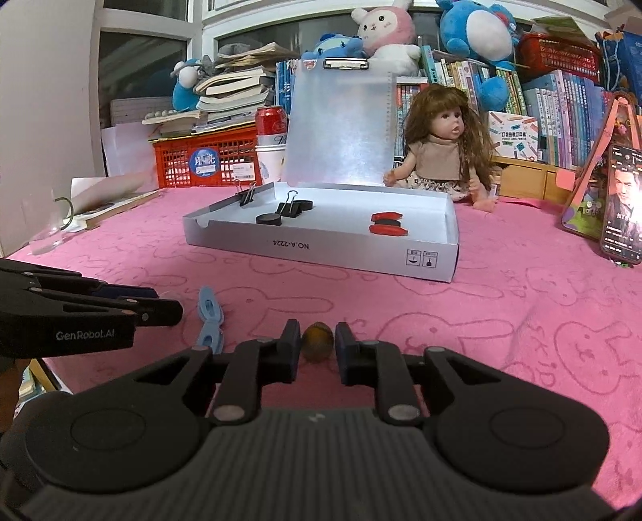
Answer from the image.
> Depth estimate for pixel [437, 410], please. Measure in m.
0.068 m
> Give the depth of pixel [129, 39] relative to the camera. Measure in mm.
577 mm
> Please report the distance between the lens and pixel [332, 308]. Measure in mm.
220 mm
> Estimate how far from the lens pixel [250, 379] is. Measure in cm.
6.9 cm
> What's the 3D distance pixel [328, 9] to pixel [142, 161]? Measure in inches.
28.0 in
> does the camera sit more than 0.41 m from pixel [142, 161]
yep
